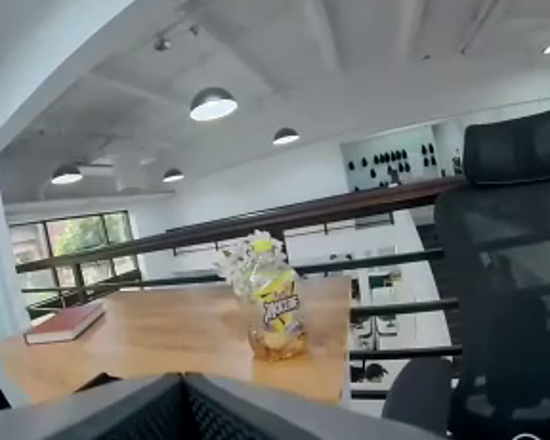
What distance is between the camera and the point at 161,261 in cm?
649.6

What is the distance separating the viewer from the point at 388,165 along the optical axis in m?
7.183

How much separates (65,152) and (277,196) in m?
4.914

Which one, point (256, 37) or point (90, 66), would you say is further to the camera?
point (256, 37)

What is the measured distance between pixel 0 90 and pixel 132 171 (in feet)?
12.299

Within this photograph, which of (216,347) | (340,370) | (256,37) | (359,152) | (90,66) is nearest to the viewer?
(340,370)

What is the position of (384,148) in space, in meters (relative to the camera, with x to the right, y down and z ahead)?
(2.718, -1.730, 7.150)

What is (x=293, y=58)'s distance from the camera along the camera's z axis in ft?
16.870

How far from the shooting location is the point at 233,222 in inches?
46.05

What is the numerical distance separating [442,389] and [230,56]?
16.548 feet

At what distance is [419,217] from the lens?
245.43 inches

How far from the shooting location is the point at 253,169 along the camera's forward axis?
7154 mm

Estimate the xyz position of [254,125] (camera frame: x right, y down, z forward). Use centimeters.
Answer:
(-40.9, -221.3, 666.0)

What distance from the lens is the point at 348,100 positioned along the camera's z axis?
6.271 m

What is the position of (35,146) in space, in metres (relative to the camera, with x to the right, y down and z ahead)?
(-4.387, -1.496, 4.111)

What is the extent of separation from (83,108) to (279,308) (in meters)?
5.408

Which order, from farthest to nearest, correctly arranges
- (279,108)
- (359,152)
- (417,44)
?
(359,152)
(279,108)
(417,44)

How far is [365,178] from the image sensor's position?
24.044 ft

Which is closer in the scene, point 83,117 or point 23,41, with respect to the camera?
point 23,41

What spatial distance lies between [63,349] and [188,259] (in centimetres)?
630.8

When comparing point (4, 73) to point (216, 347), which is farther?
point (4, 73)

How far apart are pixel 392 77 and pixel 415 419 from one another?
6.941 meters

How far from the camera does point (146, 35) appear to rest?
3.035m
